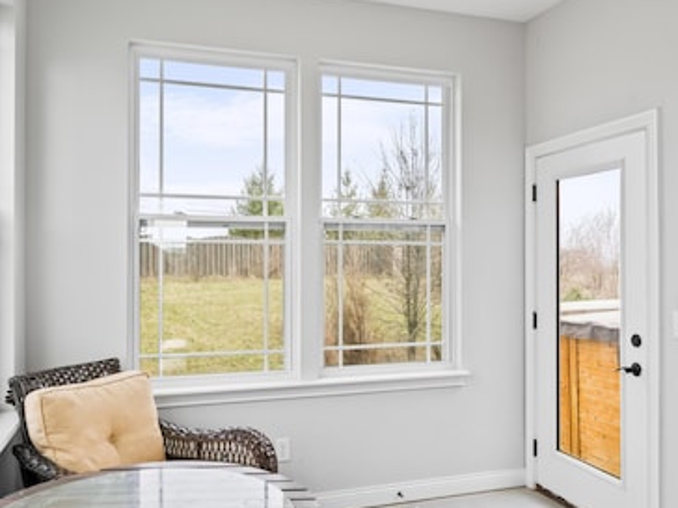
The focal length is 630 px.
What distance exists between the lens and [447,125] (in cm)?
382

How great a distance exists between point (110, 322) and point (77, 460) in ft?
2.86

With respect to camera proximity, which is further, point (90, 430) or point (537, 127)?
point (537, 127)

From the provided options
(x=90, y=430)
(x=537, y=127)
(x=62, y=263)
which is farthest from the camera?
(x=537, y=127)

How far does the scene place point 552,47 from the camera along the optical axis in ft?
12.0

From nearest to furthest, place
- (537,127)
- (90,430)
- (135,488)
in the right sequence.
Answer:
(135,488)
(90,430)
(537,127)

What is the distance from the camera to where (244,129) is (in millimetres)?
3455

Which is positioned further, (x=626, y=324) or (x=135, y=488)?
(x=626, y=324)

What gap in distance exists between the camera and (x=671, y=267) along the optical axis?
283 centimetres

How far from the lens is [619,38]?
124 inches

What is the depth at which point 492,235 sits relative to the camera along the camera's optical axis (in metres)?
3.80

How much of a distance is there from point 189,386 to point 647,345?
7.48 feet

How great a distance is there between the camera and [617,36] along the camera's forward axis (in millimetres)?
3154

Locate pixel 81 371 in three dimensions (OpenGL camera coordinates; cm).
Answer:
(-117, -53, -290)

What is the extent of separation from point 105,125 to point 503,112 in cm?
228

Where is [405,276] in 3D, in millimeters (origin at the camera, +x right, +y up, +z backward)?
(393, -132, -3729)

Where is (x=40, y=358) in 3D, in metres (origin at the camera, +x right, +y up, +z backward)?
(-1.42, -0.50, -3.05)

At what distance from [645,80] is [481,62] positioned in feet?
3.52

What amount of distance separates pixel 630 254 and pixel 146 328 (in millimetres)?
2468

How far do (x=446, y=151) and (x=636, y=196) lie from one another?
1160mm

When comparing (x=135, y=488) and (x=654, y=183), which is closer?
(x=135, y=488)

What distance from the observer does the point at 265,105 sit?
3.49 meters

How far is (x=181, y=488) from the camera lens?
190 centimetres
